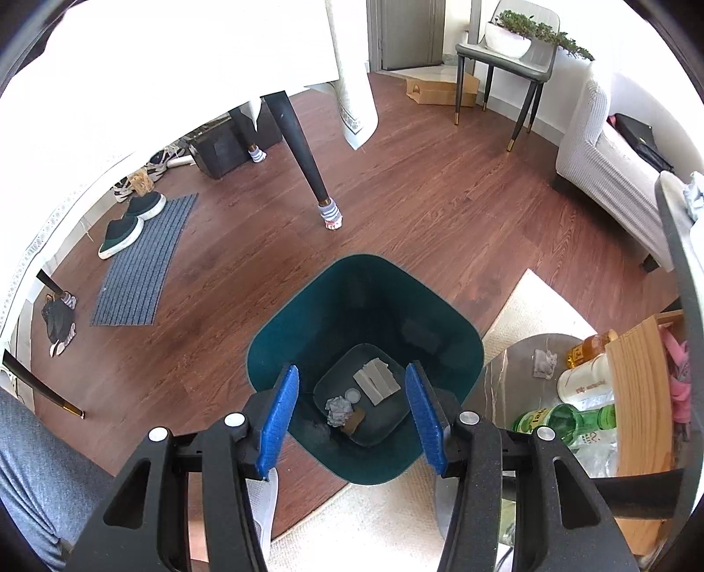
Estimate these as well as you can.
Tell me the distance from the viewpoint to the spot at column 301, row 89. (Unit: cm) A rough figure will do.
approximately 139 centimeters
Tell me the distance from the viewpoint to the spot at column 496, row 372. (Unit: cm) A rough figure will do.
approximately 40 centimeters
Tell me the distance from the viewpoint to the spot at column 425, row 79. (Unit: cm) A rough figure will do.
approximately 146 centimeters
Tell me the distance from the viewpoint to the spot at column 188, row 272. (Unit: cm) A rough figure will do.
approximately 71 centimeters
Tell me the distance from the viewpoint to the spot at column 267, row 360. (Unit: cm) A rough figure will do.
approximately 33 centimeters
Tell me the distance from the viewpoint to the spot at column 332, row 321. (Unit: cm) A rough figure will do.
approximately 43 centimeters
